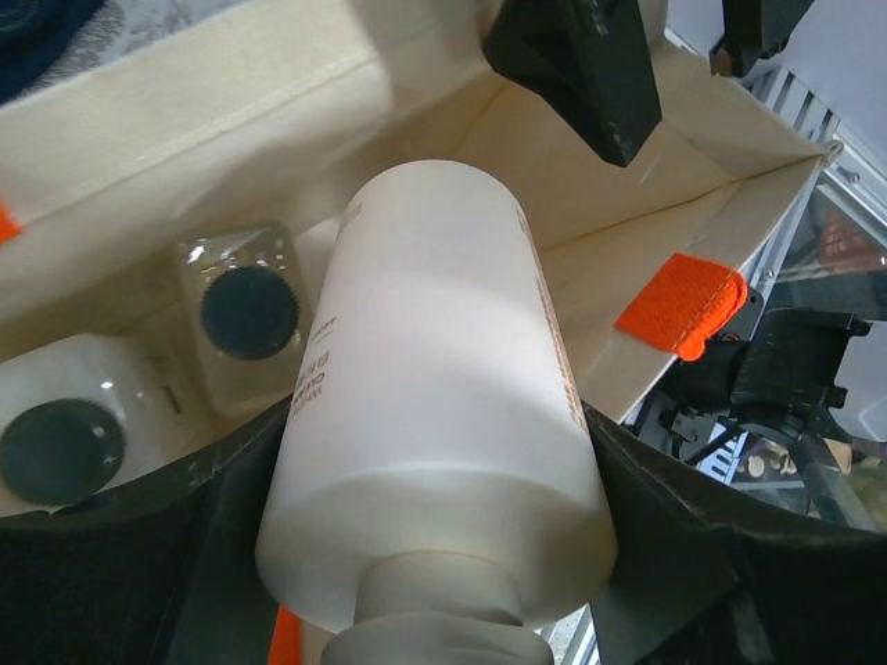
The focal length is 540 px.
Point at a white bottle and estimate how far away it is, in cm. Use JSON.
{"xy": [435, 509], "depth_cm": 8.7}
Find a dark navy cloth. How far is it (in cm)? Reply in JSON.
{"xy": [38, 28], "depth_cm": 30.9}
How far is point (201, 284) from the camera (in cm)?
21.4
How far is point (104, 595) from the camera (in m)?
0.060
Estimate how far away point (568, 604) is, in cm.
10.3
